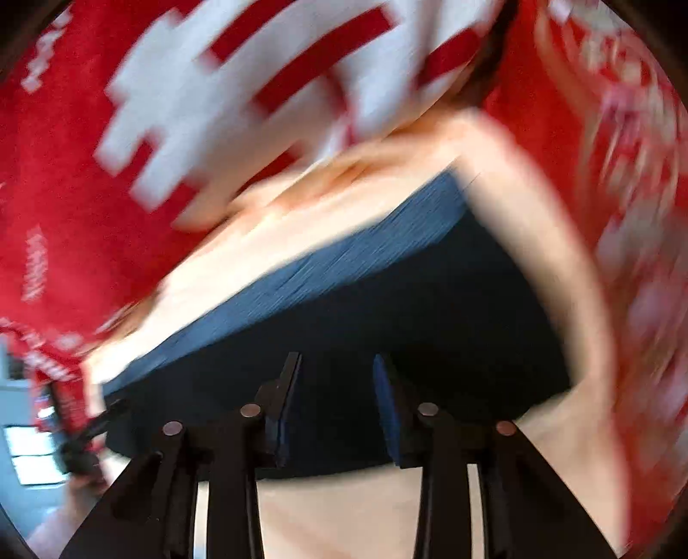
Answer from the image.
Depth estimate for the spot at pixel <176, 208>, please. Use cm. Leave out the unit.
20.2
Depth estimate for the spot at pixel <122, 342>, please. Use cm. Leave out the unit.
43.7
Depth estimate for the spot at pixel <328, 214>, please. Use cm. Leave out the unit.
22.0
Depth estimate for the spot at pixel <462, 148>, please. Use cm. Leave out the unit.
16.9
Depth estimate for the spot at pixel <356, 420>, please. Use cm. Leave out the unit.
16.8
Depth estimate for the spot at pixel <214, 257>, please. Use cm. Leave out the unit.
26.9
